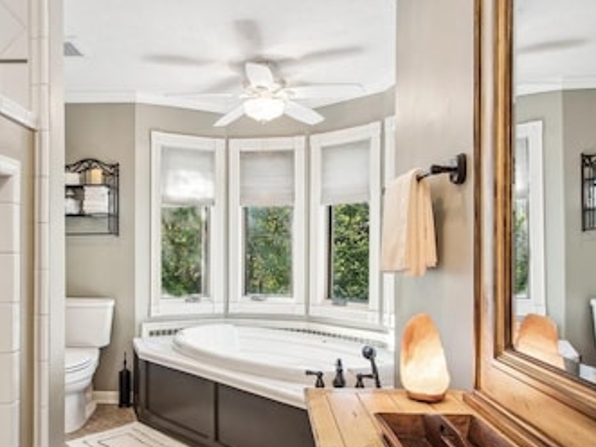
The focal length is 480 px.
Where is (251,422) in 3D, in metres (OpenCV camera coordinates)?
(-0.28, 1.13, 2.71)

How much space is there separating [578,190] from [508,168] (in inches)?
9.6

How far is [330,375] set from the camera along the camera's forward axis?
269 centimetres

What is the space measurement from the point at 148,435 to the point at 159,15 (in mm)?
2689

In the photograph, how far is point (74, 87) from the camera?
3637mm

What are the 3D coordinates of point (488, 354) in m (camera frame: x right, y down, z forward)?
(0.48, 0.34, 1.39)

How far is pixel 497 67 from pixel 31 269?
5.06 feet

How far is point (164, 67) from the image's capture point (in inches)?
132

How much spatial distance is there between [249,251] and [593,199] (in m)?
3.55

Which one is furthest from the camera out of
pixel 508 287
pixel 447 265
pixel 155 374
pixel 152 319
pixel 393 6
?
pixel 152 319

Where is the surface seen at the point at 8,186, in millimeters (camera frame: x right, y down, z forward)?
(-920, -118, 1388)

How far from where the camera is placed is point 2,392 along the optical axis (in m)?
1.34

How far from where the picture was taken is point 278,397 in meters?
2.58

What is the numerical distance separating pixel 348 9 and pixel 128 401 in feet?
10.5

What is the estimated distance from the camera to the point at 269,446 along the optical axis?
262 cm

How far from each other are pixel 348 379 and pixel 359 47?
6.70 ft

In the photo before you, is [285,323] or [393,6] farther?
[285,323]

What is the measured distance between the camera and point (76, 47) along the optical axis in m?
2.94

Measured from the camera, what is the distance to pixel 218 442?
286 cm

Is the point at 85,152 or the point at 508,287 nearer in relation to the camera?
the point at 508,287

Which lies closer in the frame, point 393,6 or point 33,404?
point 33,404

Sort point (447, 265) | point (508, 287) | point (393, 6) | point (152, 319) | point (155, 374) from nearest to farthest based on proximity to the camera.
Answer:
point (508, 287) → point (447, 265) → point (393, 6) → point (155, 374) → point (152, 319)

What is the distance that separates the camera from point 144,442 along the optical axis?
304 centimetres
